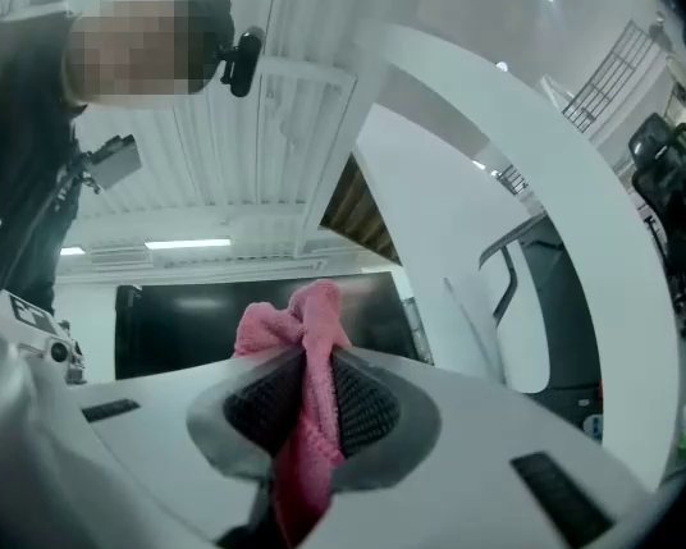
What depth does the camera see the spot at (291, 87) at in centimetres? Tell me briefly.

113 cm.

The pink cloth @ (309, 323) further away than the spot at (136, 223)? (Y/N)

N

What's the depth of the spot at (177, 271) in this frame in centimetres? Tell me briefly.

It's about 275 cm away.

Give the depth of the spot at (297, 248) relative to the camera. Use centimetres. Tell me briefly.

Roughly 325 cm.

the spot at (246, 238) or the spot at (328, 188) nearer to camera
Tell me briefly.

The spot at (328, 188) is closest.

Estimate the camera's range to the spot at (414, 284). Use centimetres. Tell me briefly.

125 cm from the camera.

how far away is the pink cloth @ (309, 323) from the spot at (297, 248)
Use centimetres. Tell me briefly.

~327 cm

distance the spot at (136, 223) and the spot at (328, 188)
Use centimetres. Tell me briefly.

Estimated: 257 cm.

